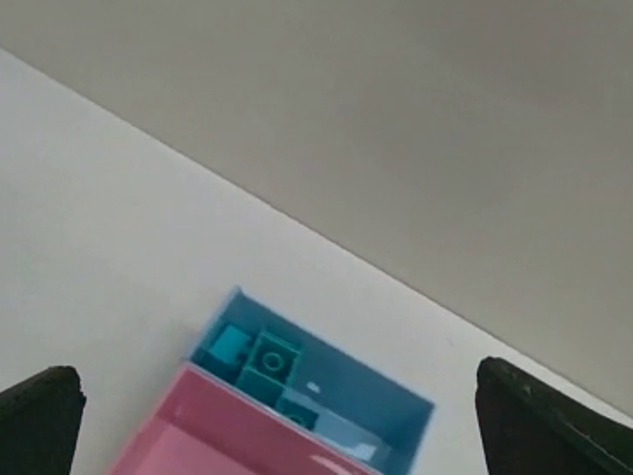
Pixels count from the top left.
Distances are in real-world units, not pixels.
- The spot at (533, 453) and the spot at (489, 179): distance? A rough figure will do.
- Best guess: 44 cm.
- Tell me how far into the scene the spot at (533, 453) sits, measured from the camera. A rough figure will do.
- The spot at (533, 453) sits about 11 cm away.
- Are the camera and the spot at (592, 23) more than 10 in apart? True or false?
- True.
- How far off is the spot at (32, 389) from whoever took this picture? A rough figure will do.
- About 12 cm.
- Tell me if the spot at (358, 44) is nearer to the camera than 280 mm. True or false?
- False.
